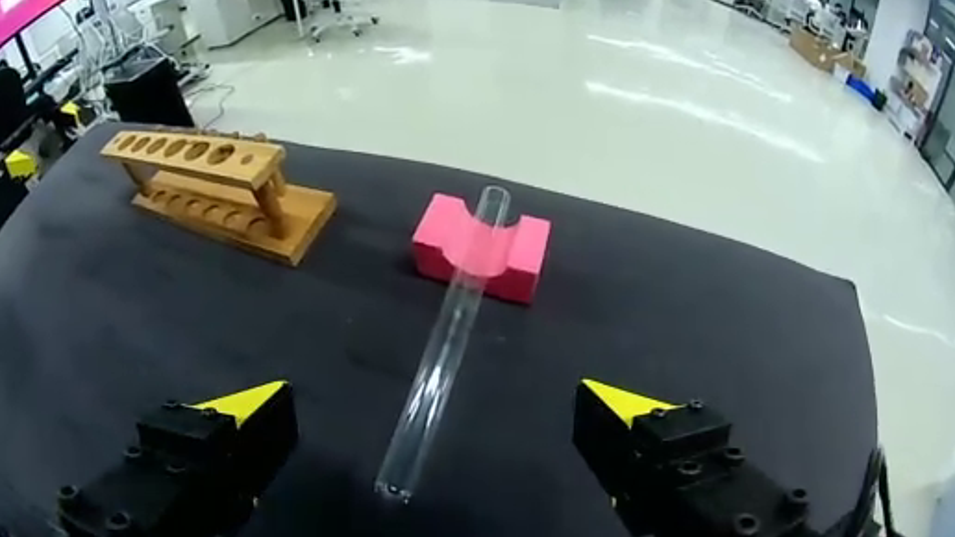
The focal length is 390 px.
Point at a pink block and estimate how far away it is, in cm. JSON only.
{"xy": [509, 262], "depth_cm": 22.6}
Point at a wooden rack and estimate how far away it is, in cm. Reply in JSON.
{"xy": [200, 193], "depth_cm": 31.0}
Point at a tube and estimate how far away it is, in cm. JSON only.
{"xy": [398, 476], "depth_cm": 18.0}
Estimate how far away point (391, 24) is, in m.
2.749
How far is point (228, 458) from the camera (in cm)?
6.5
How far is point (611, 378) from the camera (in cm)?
21.2
